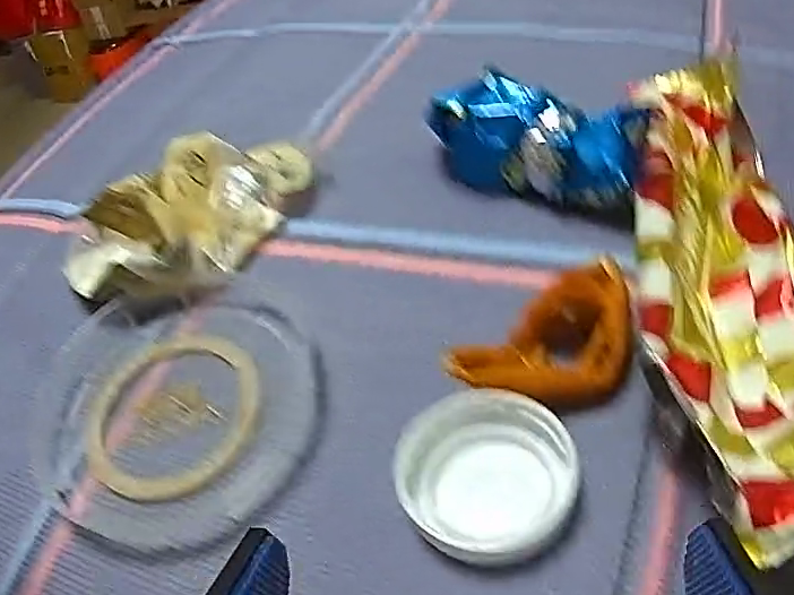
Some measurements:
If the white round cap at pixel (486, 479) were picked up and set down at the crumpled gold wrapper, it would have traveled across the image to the left.
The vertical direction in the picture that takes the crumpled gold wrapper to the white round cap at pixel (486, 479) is down.
